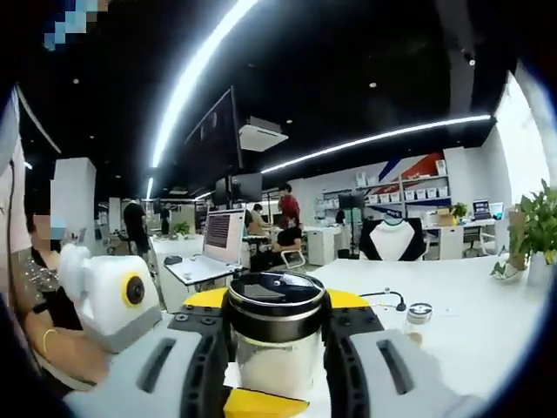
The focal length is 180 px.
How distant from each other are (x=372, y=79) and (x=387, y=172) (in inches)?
135.09

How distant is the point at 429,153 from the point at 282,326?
18.275 ft

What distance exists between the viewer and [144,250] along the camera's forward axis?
2.737 m

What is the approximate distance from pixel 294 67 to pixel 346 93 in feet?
3.065

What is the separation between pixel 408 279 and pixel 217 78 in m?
2.642

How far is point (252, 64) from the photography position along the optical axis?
1.634 m

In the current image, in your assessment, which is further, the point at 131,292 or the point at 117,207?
the point at 117,207

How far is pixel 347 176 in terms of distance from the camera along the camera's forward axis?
209.43 inches

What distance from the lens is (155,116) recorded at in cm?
222.6

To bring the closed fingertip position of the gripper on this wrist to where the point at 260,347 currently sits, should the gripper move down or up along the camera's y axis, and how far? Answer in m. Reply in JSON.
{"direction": "down", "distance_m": 0.023}

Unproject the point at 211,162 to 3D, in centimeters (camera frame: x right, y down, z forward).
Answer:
(-28.4, -20.2, 75.3)

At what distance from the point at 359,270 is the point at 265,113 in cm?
274.5

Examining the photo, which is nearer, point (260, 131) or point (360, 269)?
point (360, 269)

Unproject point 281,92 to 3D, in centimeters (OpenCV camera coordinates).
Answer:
(8.1, -164.5, 223.9)

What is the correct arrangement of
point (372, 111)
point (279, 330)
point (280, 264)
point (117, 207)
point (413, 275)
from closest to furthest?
point (279, 330), point (413, 275), point (280, 264), point (372, 111), point (117, 207)

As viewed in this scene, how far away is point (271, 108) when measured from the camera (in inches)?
103.02

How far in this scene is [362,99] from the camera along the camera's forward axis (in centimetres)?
226.6

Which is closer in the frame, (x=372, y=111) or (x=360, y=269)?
(x=360, y=269)

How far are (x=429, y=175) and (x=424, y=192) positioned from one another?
0.511m

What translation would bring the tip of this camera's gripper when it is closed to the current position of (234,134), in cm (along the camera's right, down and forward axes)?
(-15.7, -31.7, 47.4)

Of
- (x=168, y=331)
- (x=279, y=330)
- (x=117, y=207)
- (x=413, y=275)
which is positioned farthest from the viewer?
(x=117, y=207)

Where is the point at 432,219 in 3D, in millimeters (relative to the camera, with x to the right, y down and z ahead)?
(2417, 176, 2051)

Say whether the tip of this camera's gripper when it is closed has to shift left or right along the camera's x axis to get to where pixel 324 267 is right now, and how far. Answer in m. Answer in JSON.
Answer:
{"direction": "right", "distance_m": 0.276}

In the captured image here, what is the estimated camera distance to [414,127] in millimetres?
2473

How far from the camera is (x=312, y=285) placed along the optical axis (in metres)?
0.096

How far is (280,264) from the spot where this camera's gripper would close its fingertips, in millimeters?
2145

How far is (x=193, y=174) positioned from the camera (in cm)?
93.9
